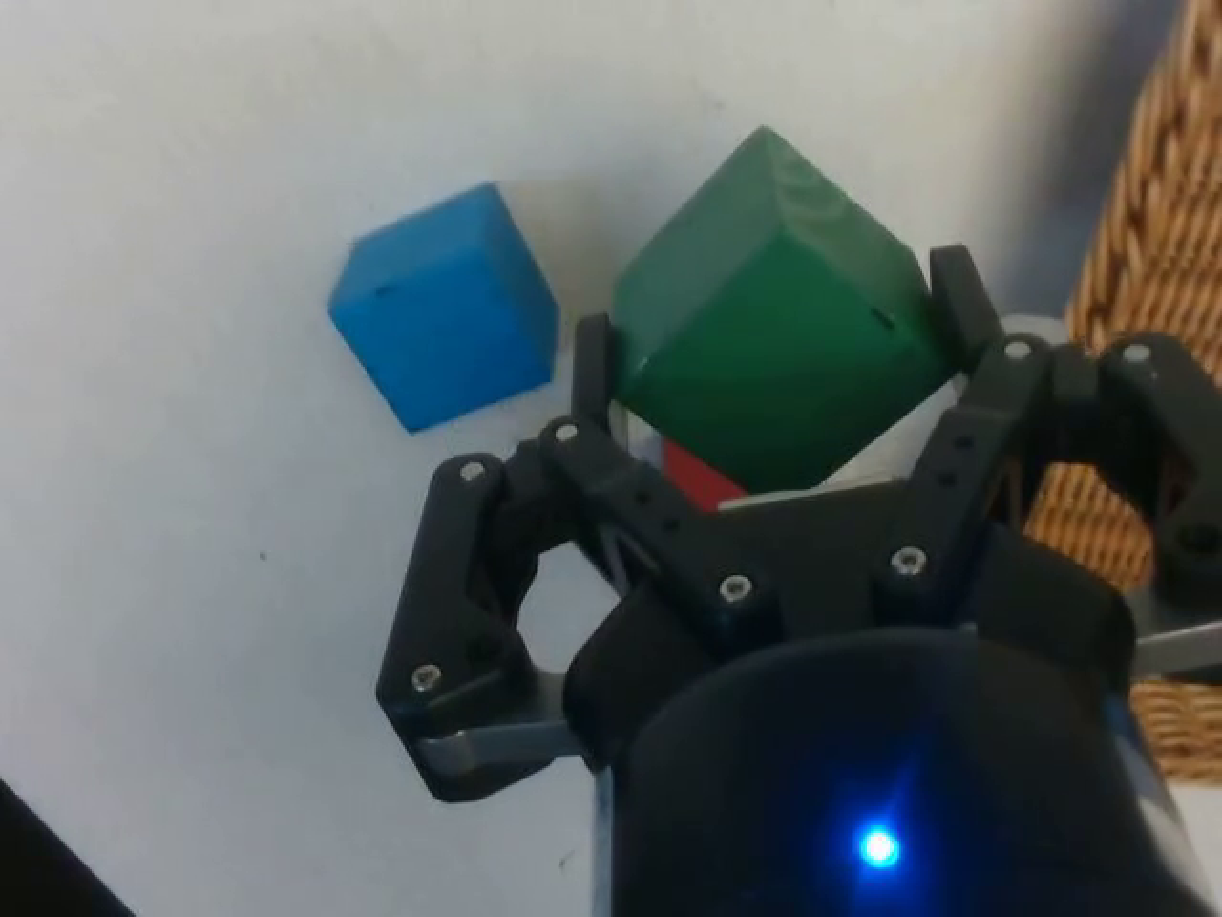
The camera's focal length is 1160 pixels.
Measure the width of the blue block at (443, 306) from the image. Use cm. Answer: ~6.4 cm.
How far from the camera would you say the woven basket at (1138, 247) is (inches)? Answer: ~12.1 in.
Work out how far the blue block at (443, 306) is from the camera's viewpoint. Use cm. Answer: ~33.1 cm.
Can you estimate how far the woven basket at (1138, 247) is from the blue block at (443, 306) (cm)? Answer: ~18.8 cm.
